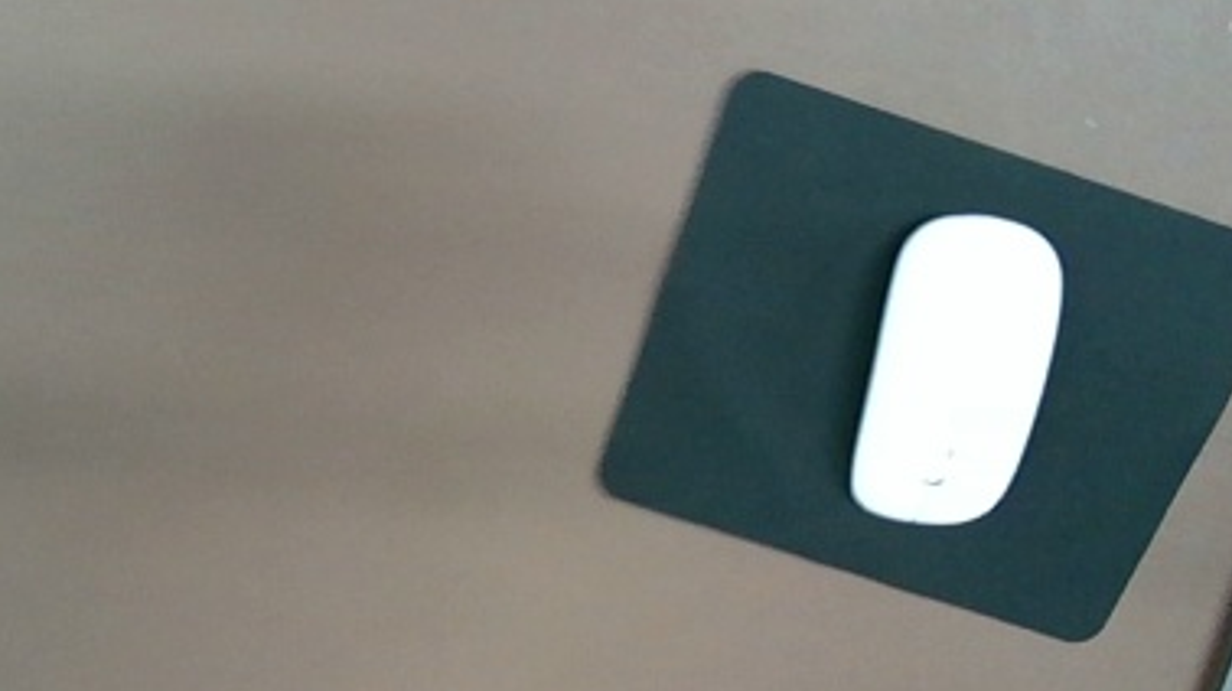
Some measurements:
Set the gripper width for the mouse @ column 972, row 317: how wide is it?
Best guess: 6.0 cm.

What would a ruler say the mouse @ column 972, row 317 is, lengthwise?
Probably 10.8 cm.

